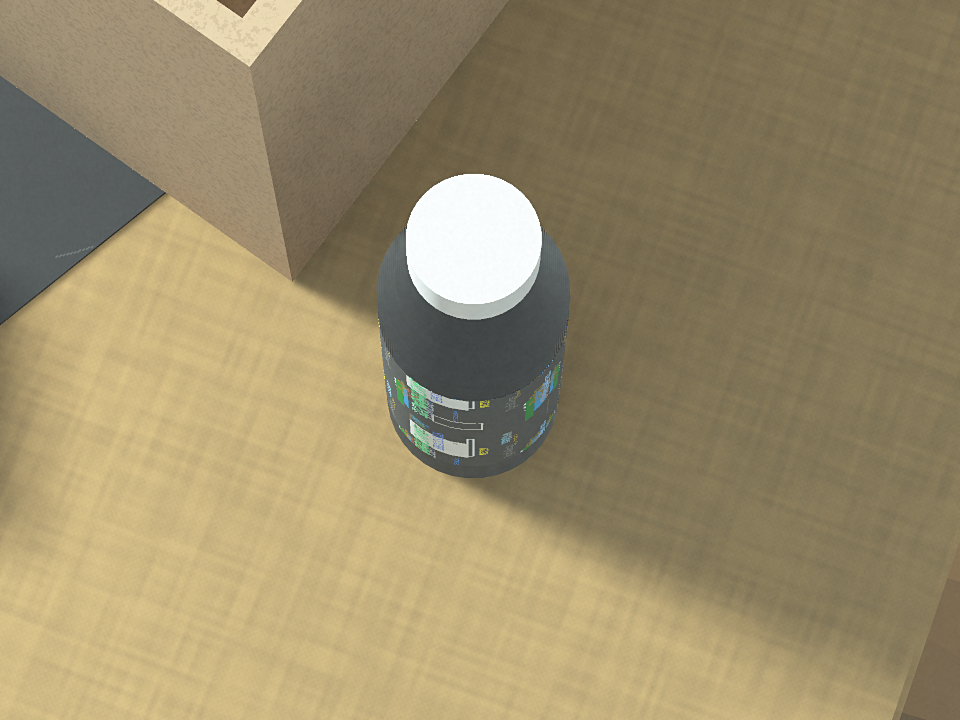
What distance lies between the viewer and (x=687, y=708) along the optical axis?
32.35 inches

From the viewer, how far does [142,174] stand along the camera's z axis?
854 millimetres

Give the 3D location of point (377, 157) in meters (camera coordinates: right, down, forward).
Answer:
(-0.027, -0.054, 0.846)

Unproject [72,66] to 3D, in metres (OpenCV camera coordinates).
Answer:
(-0.102, -0.073, 0.795)

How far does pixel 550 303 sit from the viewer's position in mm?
732

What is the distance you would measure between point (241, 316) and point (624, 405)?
10.5 centimetres

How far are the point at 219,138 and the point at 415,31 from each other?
0.215ft

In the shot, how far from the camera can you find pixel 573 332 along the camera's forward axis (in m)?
0.85

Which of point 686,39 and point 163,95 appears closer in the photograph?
point 163,95

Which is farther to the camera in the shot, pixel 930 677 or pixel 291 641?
pixel 930 677

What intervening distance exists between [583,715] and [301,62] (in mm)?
201

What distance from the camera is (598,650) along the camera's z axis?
2.708 ft

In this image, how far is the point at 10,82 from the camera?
33.92 inches

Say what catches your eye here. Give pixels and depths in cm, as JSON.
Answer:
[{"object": "bottle", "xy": [473, 328], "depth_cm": 71.9}]

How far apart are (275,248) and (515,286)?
14.1 cm

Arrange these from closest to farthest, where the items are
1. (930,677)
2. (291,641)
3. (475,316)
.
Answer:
(475,316), (291,641), (930,677)

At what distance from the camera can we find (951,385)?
84.3cm

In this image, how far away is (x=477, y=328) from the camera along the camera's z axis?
0.72 m
